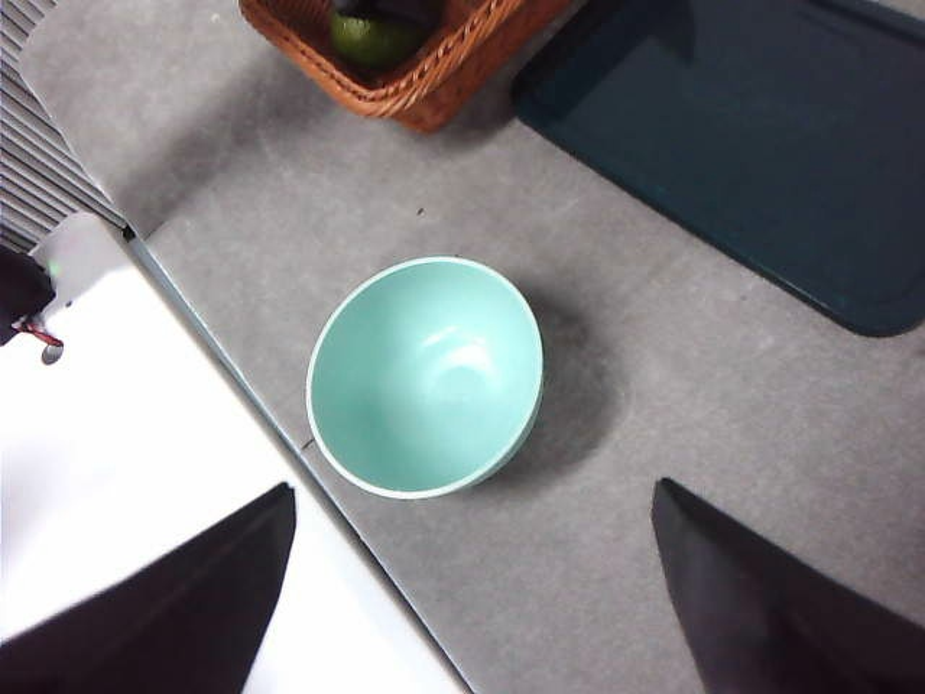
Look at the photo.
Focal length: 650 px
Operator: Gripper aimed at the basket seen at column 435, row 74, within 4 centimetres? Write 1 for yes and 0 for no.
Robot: 0
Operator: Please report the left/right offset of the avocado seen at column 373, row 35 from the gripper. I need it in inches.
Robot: left: 2.6
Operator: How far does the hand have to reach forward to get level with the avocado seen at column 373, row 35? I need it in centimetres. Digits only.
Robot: 36.5
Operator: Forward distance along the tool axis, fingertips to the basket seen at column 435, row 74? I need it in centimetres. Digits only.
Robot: 29.0
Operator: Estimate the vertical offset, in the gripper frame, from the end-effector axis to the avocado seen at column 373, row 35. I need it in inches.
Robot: up: 4.2
